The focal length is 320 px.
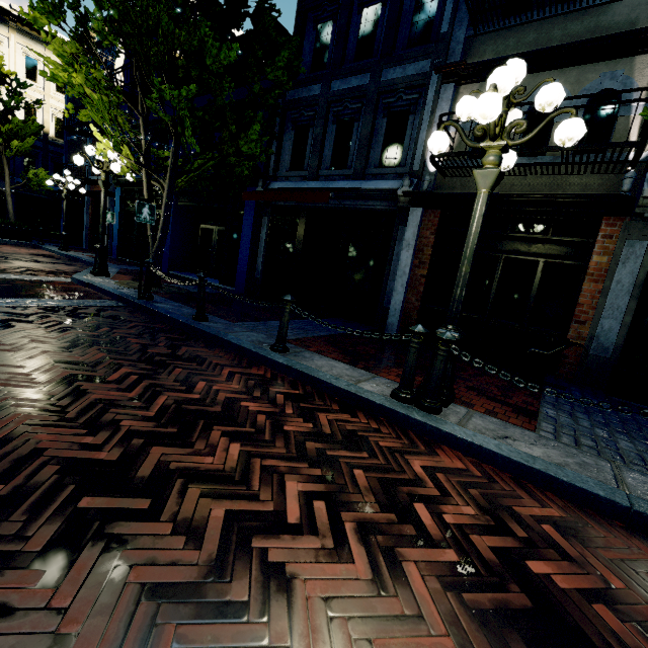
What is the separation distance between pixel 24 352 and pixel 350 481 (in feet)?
12.4

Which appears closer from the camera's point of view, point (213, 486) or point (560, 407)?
point (213, 486)

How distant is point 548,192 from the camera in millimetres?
6562

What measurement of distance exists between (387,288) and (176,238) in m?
10.1

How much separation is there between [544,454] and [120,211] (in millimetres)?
19501

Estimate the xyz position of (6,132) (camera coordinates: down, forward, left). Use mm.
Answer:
(-8638, 14586, 14290)

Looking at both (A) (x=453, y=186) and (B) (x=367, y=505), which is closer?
(B) (x=367, y=505)

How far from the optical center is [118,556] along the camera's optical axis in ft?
4.93

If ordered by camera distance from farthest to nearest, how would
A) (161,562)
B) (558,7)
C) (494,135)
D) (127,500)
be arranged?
1. (558,7)
2. (494,135)
3. (127,500)
4. (161,562)

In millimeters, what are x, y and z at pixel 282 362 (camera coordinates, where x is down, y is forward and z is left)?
(515, 4277, 541)

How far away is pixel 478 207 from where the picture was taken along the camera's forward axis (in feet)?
11.5

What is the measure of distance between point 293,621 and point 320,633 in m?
0.12

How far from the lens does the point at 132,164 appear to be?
9086 mm

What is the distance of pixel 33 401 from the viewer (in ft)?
8.69

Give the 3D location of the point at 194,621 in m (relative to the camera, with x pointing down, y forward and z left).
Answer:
(1.19, 1.30, 0.52)

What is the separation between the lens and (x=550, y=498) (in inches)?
100

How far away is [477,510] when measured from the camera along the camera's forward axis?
7.38ft

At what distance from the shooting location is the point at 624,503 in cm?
237

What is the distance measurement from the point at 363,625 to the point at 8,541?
165 centimetres

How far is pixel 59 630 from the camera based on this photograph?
1.19 metres

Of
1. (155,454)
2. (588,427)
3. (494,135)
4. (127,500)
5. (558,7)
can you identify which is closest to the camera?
(127,500)

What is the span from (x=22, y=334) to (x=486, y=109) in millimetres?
5754

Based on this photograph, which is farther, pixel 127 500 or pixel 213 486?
pixel 213 486
